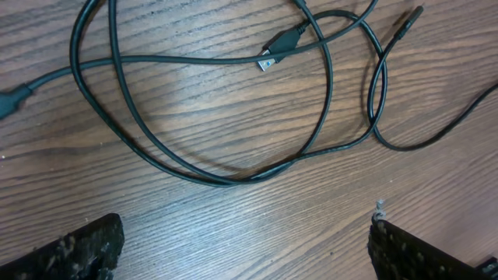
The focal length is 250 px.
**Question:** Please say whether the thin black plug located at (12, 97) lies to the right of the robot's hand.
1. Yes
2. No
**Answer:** 2

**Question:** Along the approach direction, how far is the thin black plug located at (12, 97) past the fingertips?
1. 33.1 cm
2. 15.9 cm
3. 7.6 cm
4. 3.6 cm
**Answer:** 3

